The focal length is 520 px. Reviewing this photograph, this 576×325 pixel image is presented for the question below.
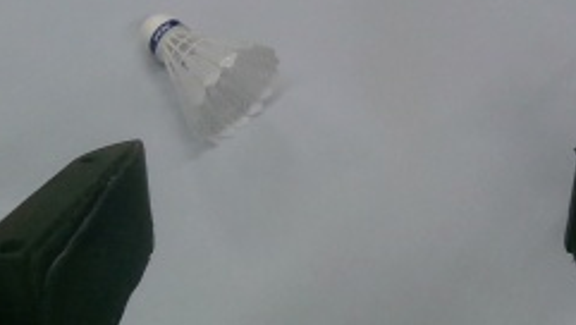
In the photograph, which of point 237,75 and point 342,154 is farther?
point 342,154

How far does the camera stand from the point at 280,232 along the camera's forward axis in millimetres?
295

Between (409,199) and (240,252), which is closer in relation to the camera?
(240,252)

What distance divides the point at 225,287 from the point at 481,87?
238 millimetres

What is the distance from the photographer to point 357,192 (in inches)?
12.52

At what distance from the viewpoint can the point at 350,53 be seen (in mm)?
357

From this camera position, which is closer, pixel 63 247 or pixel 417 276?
pixel 63 247

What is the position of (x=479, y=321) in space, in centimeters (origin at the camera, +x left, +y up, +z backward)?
(-11.4, -9.4, -30.8)

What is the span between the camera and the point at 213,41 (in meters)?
0.274

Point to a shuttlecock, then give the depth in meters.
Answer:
(209, 70), 0.261 meters

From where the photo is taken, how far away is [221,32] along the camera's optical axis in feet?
1.095

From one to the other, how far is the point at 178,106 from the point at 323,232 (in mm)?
113

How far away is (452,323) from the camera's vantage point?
0.993 ft

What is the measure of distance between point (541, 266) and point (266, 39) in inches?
9.20

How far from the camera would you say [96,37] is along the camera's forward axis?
308mm

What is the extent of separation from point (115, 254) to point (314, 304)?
0.712 ft

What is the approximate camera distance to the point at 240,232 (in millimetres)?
289

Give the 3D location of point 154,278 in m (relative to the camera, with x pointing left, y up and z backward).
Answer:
(0.067, -0.058, -0.268)
